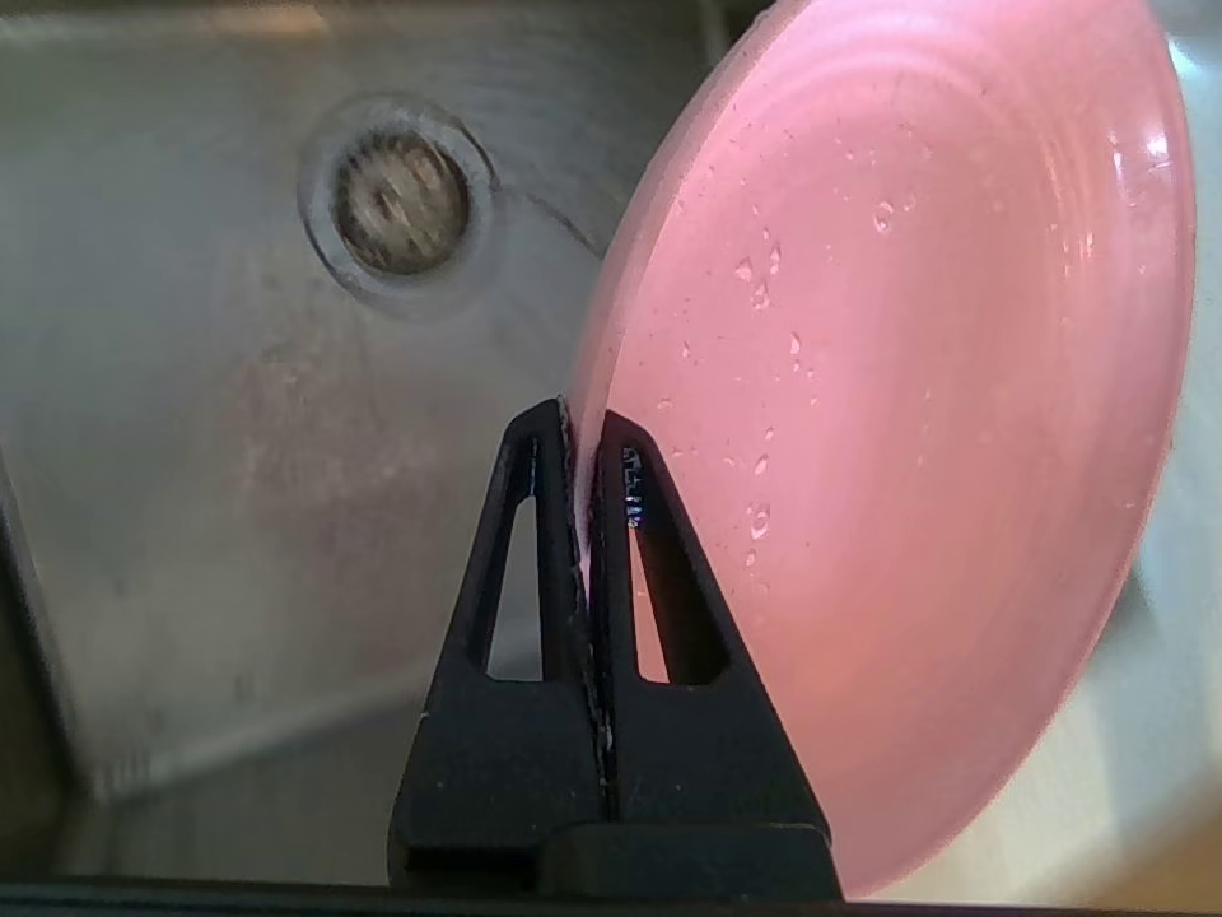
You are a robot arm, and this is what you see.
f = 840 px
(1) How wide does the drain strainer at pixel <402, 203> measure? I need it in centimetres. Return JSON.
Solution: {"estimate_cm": 8}
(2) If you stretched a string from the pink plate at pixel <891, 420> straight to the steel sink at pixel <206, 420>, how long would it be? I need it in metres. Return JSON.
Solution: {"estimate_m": 0.35}
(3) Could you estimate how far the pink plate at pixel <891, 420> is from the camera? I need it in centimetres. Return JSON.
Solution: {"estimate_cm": 19}
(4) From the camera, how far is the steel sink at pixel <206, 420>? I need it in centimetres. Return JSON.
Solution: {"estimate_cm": 44}
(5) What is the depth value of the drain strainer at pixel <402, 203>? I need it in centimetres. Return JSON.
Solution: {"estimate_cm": 49}
